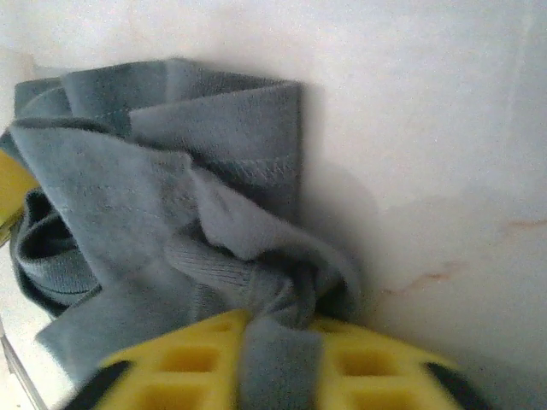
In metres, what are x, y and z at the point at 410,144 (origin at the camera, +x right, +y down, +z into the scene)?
(0.027, -0.012, 0.064)

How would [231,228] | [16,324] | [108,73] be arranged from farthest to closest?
[16,324], [108,73], [231,228]

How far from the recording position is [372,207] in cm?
7.3

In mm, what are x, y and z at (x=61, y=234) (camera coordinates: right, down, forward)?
(-86, 12, 136)

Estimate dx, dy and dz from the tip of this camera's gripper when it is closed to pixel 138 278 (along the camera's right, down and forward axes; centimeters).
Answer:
(-4.3, -1.1, 1.0)

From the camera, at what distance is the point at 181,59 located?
0.102 meters

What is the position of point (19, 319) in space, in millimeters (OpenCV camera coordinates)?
(-322, 145, 423)

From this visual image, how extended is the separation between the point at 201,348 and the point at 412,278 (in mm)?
47

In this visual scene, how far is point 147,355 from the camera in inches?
2.59

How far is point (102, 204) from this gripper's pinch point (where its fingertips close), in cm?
6.2

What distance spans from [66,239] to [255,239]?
9.9cm

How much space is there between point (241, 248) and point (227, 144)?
0.080 feet

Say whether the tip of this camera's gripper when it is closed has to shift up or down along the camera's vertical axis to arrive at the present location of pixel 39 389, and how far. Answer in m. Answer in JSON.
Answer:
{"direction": "down", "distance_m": 0.221}

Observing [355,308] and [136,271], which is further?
[136,271]

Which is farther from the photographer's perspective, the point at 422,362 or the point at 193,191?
the point at 193,191

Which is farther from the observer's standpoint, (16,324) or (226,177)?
(16,324)

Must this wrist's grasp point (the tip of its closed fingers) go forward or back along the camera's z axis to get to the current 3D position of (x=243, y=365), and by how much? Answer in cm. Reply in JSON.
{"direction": "back", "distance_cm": 3.5}

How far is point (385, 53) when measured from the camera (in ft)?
0.207

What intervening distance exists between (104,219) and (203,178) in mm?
43

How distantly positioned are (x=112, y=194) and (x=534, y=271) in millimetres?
101

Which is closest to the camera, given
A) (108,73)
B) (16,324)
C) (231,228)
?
(231,228)

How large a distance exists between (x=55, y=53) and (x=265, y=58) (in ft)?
0.445

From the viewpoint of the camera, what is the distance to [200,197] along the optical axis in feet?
0.266

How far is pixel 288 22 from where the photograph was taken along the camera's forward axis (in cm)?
7.5

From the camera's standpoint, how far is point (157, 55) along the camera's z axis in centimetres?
10.9

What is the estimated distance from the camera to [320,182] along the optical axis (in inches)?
3.13

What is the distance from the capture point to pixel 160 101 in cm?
10.0
